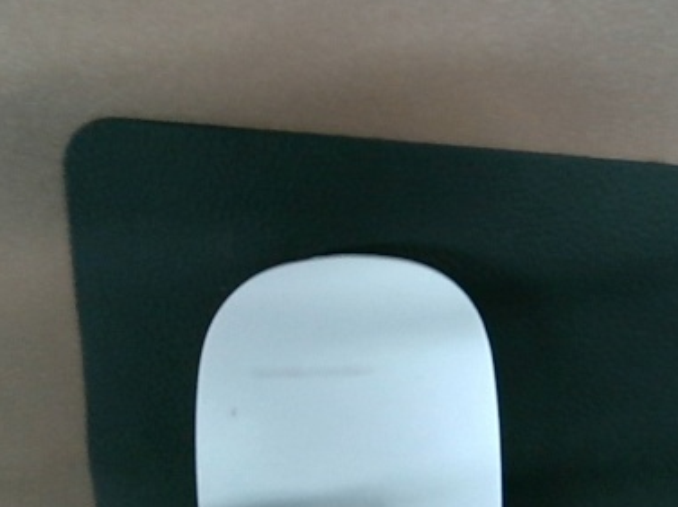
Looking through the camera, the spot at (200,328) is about 0.159 m away.
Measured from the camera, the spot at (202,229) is 0.153 m away.
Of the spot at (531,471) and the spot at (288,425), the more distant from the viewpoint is the spot at (531,471).
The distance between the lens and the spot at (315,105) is 0.142 m.
